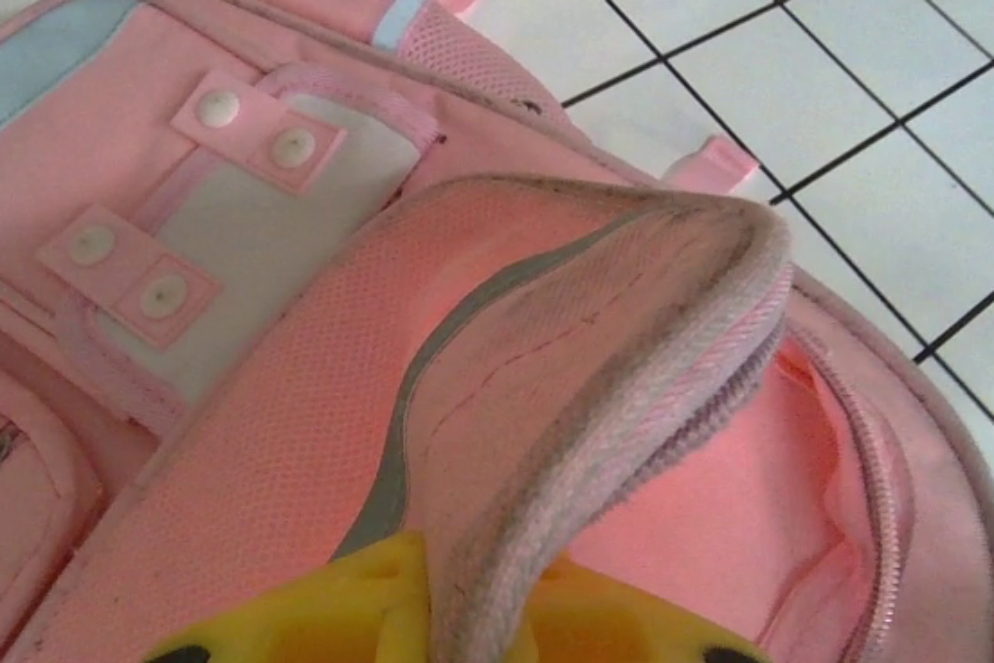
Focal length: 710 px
the pink strap @ (719, 166) is the destination; in depth from the camera, the bag @ (256, 281) goes farther
The answer for where the pink strap @ (719, 166) is vertically in the image relative to the bag @ (256, 281) is up.
The photo shows the pink strap @ (719, 166), relative to the bag @ (256, 281), on the right.
Horizontal move in the image needed to bring the pink strap @ (719, 166) to the pink buckle @ (123, 269): left.
Camera depth of the pink strap @ (719, 166) relative to the pink buckle @ (123, 269): farther.
